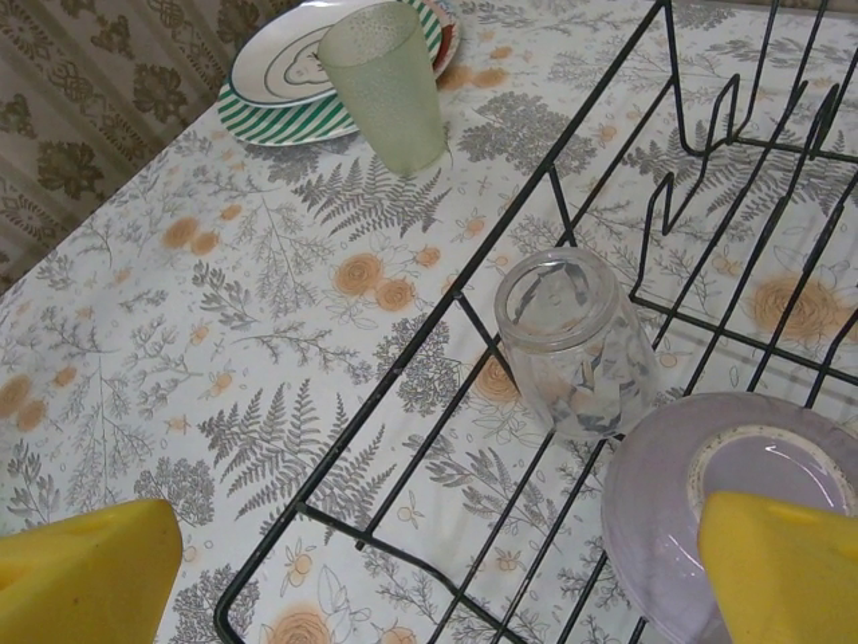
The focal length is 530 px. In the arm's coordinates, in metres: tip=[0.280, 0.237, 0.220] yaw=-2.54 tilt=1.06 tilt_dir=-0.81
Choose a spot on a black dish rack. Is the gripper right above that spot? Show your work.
Black dish rack: pixel (802, 154)
Where the gripper would land: (552, 620)
Gap right in the image ≈ 0.175 m
Gap up in the image ≈ 0.217 m
Image right, in the arm's axes = (cos(yaw), sin(yaw)) = (cos(-2.54), sin(-2.54)) = (-0.824, -0.566)
Image up, in the arm's axes = (-sin(yaw), cos(yaw)) = (0.566, -0.824)
Move = gap right × image right + gap up × image up = 0.175 × (-0.824, -0.566) + 0.217 × (0.566, -0.824) = (-0.021, -0.278) m
Target = tip + move = (0.280, 0.237) + (-0.021, -0.278) = (0.259, -0.041) m
Length of the move = √((-0.021)² + (-0.278)²) = 0.279 m
Lined up (within 0.02 m)? 0.279 ≥ 0.02, so no
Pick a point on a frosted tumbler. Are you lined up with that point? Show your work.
Frosted tumbler: pixel (365, 39)
Where the gripper would land: (552, 620)
Gap right in the image ≈ -0.080 m
Gap up in the image ≈ 0.390 m
Image right, in the arm's axes = (cos(yaw), sin(yaw)) = (cos(-2.54), sin(-2.54)) = (-0.824, -0.566)
Image up, in the arm's axes = (-sin(yaw), cos(yaw)) = (0.566, -0.824)
Move = gap right × image right + gap up × image up = -0.080 × (-0.824, -0.566) + 0.390 × (0.566, -0.824) = (0.287, -0.276) m
Target = tip + move = (0.280, 0.237) + (0.287, -0.276) = (0.567, -0.039) m
Length of the move = √(0.287² + (-0.276)²) = 0.398 m
Lined up (within 0.02 m)? 0.398 ≥ 0.02, so no
